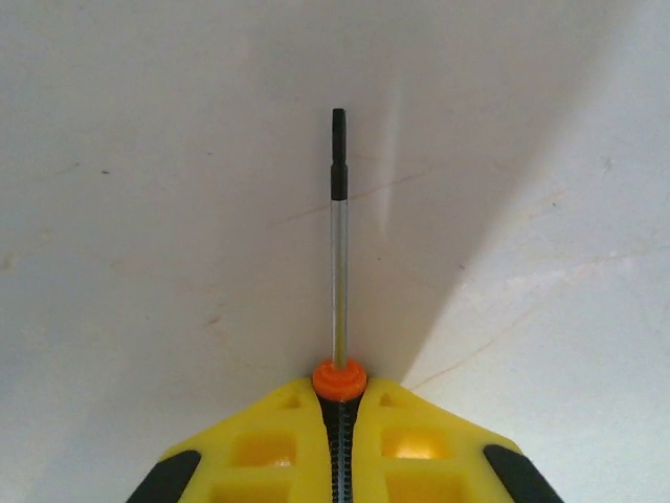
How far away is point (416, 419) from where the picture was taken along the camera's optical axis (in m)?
0.073

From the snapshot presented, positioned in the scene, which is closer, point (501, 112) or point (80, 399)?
point (501, 112)

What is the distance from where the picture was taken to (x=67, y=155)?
7.2 centimetres

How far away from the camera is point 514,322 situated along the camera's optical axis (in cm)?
8.5

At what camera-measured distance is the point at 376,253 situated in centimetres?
7.9

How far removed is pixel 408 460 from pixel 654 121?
6.9 centimetres

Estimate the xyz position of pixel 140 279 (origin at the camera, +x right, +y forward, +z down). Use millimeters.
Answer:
(-39, 82, 6)

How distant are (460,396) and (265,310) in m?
0.048

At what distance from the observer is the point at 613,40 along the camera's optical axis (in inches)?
2.55

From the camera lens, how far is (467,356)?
3.49 inches

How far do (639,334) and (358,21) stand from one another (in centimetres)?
8.4

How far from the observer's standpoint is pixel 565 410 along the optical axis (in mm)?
95

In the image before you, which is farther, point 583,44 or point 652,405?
point 652,405

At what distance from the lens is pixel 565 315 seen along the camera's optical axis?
8.5 cm

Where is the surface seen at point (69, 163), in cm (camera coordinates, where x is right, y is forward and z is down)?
(-4.8, 7.3, -1.6)

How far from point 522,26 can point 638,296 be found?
2.28 inches

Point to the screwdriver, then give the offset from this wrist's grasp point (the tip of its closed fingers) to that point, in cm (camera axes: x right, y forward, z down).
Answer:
[338,262], offset (-0.1, -1.3, -3.3)
